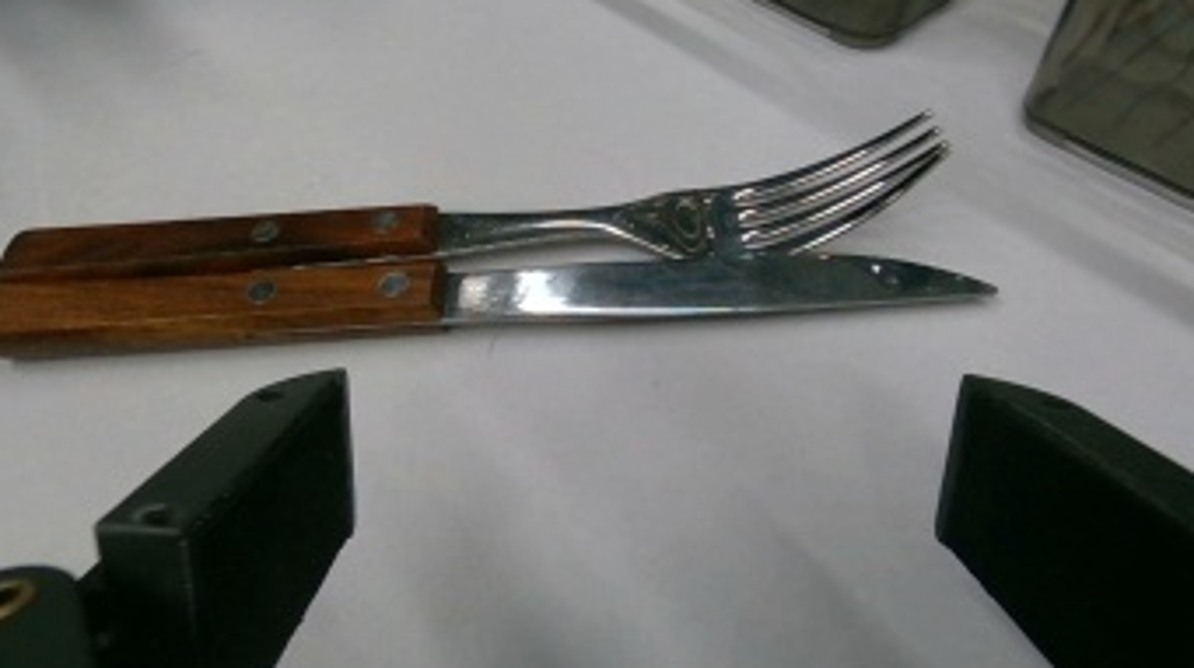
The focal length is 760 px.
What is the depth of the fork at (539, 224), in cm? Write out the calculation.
True size: about 16.3 cm
Endpoints: (149, 275), (927, 174)
Apparent size = sqrt((927 - 149)^2 + (275 - 174)^2) = 785 px
Distance = focal length * true size / apparent size = 760 * 16.3 / 785 = 15.8 cm
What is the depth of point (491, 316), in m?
0.150
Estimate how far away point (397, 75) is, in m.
0.210
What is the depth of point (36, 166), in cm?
20.2
